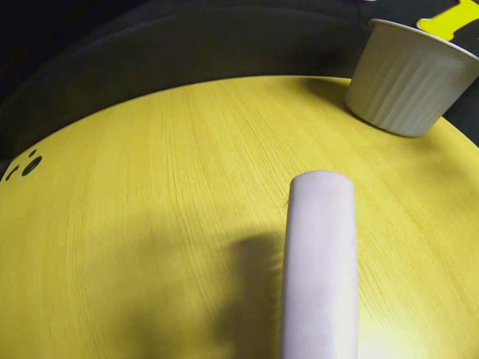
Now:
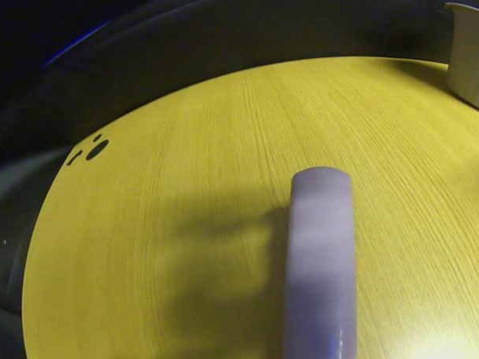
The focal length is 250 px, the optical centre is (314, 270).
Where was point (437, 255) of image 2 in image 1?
hidden
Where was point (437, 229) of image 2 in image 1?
hidden
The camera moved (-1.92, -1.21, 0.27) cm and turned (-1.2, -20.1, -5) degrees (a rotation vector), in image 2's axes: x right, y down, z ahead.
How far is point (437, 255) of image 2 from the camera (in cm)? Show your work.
Same point in image 1: hidden, so can't triangulate
Depth ~ 19.5 cm
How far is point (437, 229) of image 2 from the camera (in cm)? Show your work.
Same point in image 1: hidden, so can't triangulate
Depth ~ 20.2 cm
